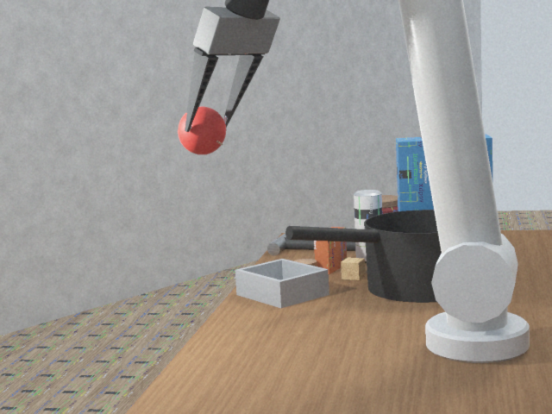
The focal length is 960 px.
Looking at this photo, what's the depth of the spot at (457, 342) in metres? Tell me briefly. Depth: 1.27 meters.
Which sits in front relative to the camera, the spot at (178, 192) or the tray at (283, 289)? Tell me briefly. The tray at (283, 289) is nearer the lens.
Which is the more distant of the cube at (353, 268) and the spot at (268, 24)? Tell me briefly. The cube at (353, 268) sits farther back.
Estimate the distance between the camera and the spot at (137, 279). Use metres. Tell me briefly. Close to 4.63 meters.
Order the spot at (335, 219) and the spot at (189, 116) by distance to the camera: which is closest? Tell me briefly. The spot at (189, 116) sits closer.
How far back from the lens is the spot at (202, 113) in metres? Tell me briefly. About 1.36 meters from the camera.
